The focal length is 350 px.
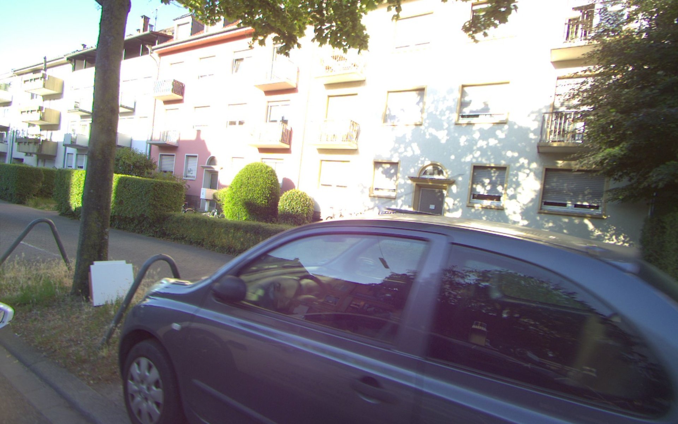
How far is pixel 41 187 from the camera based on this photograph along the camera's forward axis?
16.8m

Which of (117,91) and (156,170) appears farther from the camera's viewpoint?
(156,170)

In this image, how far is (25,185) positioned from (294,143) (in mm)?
12616

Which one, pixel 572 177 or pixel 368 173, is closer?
pixel 572 177

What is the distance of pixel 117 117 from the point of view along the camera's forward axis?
444 centimetres

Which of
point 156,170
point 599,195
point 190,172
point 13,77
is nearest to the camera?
point 599,195

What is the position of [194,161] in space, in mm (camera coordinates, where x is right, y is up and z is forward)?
(-9158, 3634, 21871)

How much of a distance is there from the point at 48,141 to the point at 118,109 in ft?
118

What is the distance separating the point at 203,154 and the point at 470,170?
15686 mm

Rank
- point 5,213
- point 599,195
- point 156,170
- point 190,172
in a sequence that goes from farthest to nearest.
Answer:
point 156,170, point 190,172, point 5,213, point 599,195

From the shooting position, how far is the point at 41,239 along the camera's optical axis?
8466 mm

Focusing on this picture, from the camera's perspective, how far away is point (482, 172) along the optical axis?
1297 cm

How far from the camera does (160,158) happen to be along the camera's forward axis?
77.7 feet

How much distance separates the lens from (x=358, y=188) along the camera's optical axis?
15.5m

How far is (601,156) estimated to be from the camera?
722 centimetres

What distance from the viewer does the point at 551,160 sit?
462 inches

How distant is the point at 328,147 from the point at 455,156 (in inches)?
222

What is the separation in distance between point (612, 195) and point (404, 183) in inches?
270

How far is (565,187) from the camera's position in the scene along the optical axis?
11611mm

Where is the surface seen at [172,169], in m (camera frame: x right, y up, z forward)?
(-11.03, 3.33, 22.93)

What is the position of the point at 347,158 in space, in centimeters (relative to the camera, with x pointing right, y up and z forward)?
(30, 276, 1588)

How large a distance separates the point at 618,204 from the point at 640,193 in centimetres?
239

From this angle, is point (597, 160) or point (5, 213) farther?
point (5, 213)
